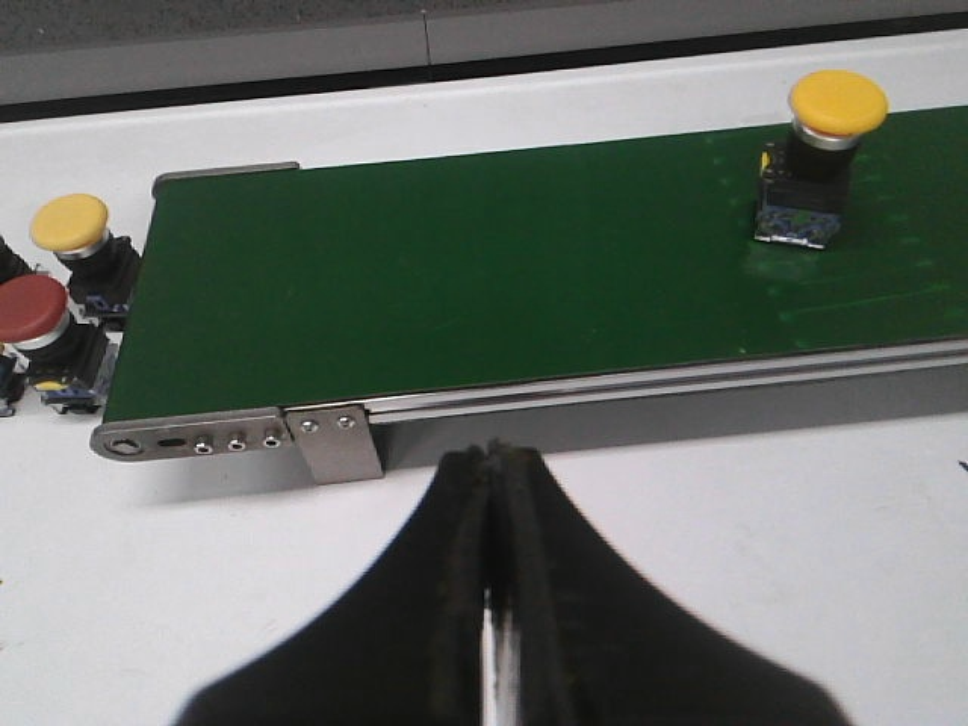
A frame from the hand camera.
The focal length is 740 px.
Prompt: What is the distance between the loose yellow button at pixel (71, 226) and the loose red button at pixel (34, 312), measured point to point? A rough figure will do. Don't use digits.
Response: fifty-five millimetres

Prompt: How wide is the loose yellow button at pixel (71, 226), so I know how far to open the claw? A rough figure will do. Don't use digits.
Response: thirty-seven millimetres

